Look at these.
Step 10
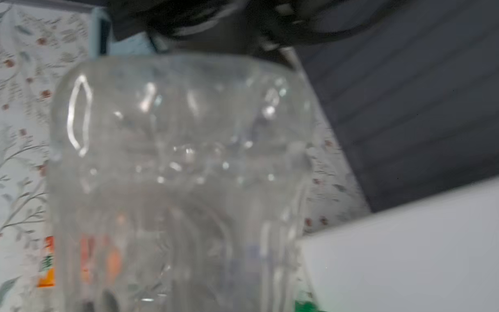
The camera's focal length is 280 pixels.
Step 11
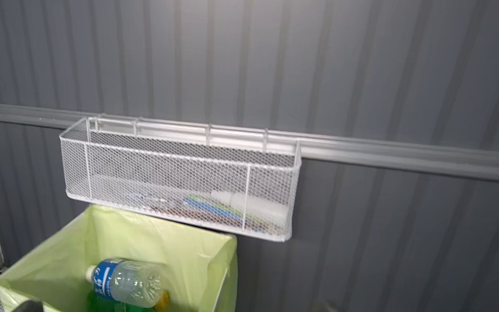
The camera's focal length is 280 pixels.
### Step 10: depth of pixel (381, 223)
0.359m.

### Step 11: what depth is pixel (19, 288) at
0.322m.

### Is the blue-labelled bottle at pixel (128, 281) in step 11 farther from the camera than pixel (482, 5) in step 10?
Nope.

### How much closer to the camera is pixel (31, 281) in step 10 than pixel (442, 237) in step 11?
0.294m.

